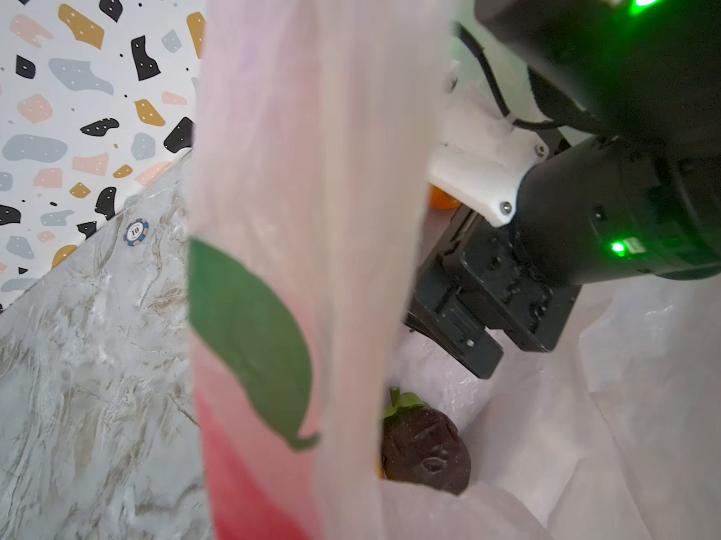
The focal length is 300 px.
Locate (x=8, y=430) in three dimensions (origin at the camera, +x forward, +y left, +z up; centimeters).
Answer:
(32.5, 43.1, -18.3)

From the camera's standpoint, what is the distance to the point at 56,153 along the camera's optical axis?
1.204 ft

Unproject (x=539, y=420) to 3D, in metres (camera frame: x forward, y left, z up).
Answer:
(0.225, -0.128, -0.103)

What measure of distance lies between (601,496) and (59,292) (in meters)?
0.624

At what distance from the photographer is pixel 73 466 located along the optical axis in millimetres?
290

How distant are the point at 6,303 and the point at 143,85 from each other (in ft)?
1.266

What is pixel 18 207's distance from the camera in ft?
1.219

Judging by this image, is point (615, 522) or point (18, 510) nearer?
point (615, 522)

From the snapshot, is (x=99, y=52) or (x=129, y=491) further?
(x=99, y=52)

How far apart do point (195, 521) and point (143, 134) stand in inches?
18.06

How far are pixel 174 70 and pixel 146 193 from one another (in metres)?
0.162

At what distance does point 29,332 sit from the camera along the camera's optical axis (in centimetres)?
37.8

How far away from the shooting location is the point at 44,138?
352mm

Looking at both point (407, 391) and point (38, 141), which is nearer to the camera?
point (407, 391)

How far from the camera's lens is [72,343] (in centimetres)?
35.3

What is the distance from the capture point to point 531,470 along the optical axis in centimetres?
21.5

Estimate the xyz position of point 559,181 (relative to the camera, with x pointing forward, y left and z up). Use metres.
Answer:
(0.130, -0.079, 0.033)

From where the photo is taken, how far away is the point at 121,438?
0.953 feet

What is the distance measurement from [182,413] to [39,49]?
1.311 ft

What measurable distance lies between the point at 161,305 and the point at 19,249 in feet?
0.881

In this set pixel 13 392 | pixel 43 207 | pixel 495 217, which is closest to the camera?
pixel 495 217

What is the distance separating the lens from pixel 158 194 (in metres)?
0.419

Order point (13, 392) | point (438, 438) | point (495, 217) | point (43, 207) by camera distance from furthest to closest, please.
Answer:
point (43, 207) > point (13, 392) > point (438, 438) > point (495, 217)
